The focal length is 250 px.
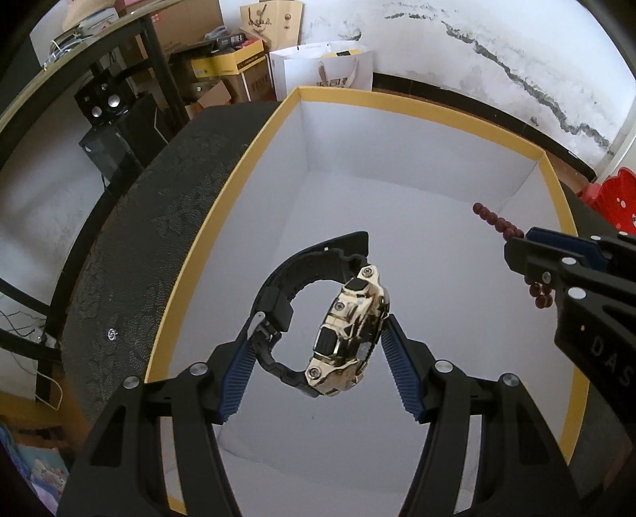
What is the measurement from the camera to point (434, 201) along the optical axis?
237 millimetres

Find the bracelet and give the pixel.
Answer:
(493, 222)

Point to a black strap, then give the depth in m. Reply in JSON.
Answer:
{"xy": [306, 266], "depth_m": 0.122}

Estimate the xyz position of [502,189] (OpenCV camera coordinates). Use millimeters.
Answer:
(195, -74, 197)

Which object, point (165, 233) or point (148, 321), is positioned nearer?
point (148, 321)

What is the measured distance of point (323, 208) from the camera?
239 mm

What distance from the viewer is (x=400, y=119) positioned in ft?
0.58

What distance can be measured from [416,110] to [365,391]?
0.757ft

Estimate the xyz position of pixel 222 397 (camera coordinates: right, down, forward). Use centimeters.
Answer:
(-3.1, 4.5, 6.5)

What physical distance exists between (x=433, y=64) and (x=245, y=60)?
99.2 centimetres

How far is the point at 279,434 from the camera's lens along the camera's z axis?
0.502 feet

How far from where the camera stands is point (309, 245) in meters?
0.22

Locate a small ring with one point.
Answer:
(112, 335)

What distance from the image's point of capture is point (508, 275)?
7.72 inches

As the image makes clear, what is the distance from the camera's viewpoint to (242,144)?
0.999ft

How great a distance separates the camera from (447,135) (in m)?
0.17

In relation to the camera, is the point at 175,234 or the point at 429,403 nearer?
the point at 429,403

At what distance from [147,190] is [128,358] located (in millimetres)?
232

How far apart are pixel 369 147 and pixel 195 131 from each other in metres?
0.30

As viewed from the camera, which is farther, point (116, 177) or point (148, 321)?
point (116, 177)
